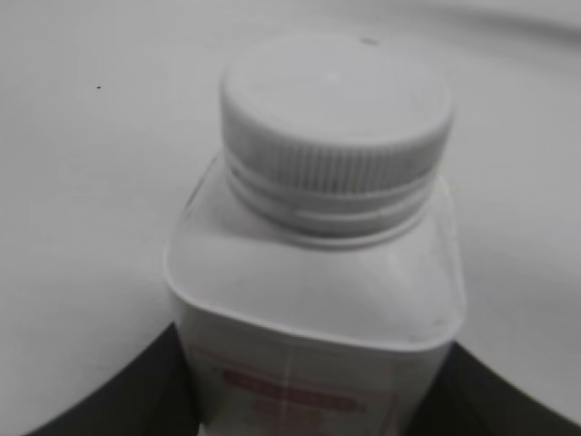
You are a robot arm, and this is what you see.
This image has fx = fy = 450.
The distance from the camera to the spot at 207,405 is 10.0 cm.
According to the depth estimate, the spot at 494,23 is 39.1 cm from the camera.
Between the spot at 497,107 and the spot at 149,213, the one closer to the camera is the spot at 149,213.
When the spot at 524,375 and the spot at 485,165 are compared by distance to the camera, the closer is the spot at 524,375.
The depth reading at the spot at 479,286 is 19.2 cm.
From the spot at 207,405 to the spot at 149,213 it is 11.9 cm.
